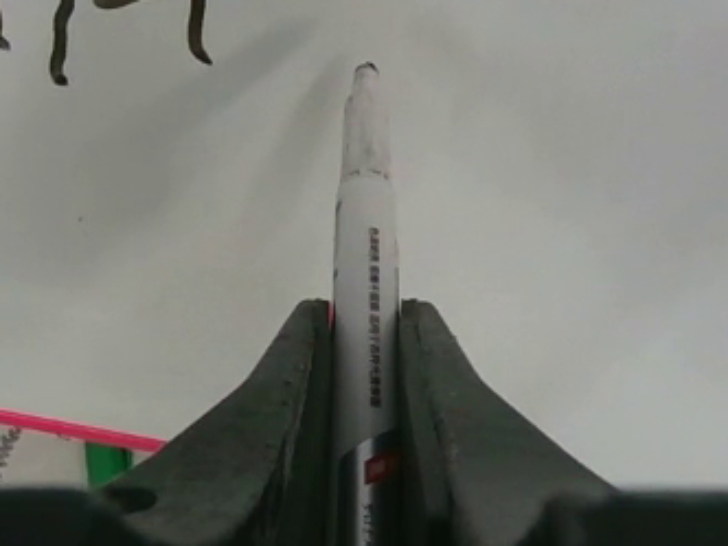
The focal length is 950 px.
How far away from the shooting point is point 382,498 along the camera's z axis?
0.348 feet

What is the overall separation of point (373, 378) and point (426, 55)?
100 mm

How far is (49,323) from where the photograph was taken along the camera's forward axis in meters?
0.256

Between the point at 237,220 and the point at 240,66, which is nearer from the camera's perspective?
the point at 240,66

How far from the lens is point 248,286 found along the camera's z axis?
247 millimetres

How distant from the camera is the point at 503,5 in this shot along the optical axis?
0.193m

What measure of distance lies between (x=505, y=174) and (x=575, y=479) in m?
0.147

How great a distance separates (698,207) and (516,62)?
0.063 meters

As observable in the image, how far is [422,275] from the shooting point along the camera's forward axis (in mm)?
245

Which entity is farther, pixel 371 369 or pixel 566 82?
pixel 566 82

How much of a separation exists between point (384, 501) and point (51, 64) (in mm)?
138

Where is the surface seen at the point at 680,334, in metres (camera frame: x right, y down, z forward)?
(0.087, 0.017, 0.260)

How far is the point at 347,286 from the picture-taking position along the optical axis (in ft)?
0.457

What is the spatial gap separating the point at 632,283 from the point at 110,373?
0.145 metres

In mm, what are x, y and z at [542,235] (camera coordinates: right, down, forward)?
(45, -10, 236)

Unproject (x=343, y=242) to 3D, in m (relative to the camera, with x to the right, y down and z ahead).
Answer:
(-0.003, -0.005, 0.147)

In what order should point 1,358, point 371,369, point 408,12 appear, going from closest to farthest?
point 371,369 → point 408,12 → point 1,358

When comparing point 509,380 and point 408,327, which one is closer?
point 408,327

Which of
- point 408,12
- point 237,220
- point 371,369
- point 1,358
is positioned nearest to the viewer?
point 371,369

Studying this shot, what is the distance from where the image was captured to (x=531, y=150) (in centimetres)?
21.8

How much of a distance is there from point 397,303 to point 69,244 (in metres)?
0.126

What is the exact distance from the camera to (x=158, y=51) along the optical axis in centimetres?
20.0

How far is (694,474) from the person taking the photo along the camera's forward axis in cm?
30.3
